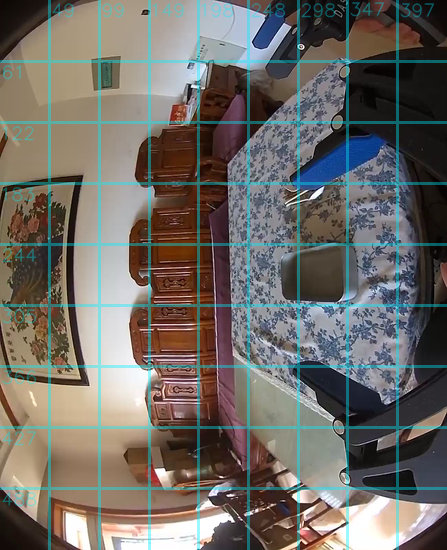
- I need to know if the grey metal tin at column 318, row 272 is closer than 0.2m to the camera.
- Nope
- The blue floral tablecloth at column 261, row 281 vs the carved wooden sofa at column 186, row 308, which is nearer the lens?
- The blue floral tablecloth
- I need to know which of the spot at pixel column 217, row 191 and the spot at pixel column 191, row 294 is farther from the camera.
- The spot at pixel column 191, row 294
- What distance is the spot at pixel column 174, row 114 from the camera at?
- 1.51m
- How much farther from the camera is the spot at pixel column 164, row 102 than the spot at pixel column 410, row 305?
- 1.26m
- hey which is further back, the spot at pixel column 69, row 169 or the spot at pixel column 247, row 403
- The spot at pixel column 69, row 169
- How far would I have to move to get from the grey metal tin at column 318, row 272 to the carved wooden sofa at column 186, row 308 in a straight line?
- 1.27m
